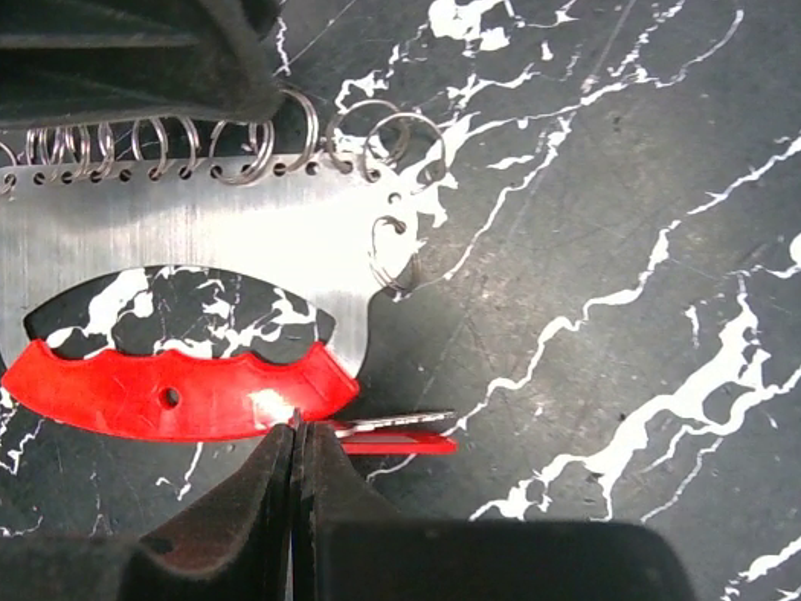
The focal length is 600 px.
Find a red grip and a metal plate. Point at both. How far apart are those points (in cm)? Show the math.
Red grip: at (170, 397), depth ≈ 19.5 cm
Metal plate: at (292, 231), depth ≈ 18.3 cm
Offset in the image plane ≈ 6.5 cm
Depth offset = 19.5 − 18.3 = 1.2 cm
Straight-line distance = √(offset in the image plane² + depth offset²) = √(6.5² + 1.2²) = 6.6 cm
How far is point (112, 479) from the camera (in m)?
0.199
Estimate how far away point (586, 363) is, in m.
0.174
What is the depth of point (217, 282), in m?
0.190
